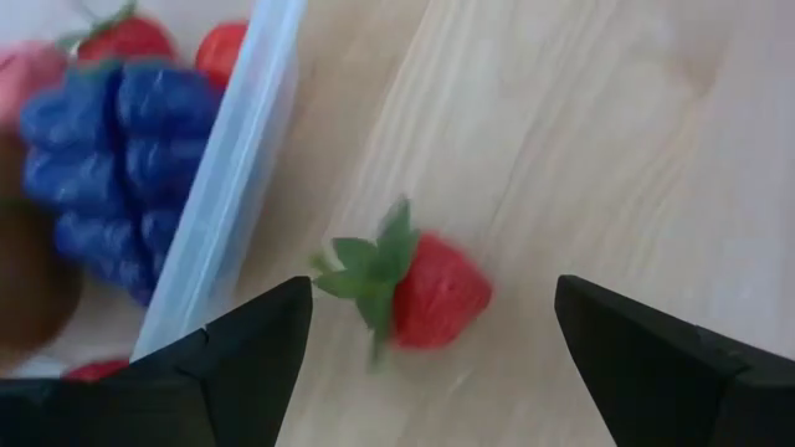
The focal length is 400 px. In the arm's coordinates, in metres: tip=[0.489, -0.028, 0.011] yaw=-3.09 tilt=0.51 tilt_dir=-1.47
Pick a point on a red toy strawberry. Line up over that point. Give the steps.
Red toy strawberry: pixel (434, 292)
Where the gripper would land: (438, 297)
Gap right in the image ≈ -0.002 m
Gap up in the image ≈ 0.001 m
Image right, in the arm's axes = (cos(yaw), sin(yaw)) = (cos(-3.09), sin(-3.09)) = (-0.999, -0.052)
Image up, in the arm's axes = (-sin(yaw), cos(yaw)) = (0.052, -0.999)
Move = gap right * image right + gap up * image up = -0.002 * (-0.999, -0.052) + 0.001 * (0.052, -0.999) = (0.002, -0.001) m
New position = tip + move = (0.489, -0.028) + (0.002, -0.001) = (0.491, -0.029) m
Distance to move = sqrt(0.002^2 + (-0.001)^2) = 0.002 m
Lined up already (within 0.02 m)? 0.002 < 0.02, so yes
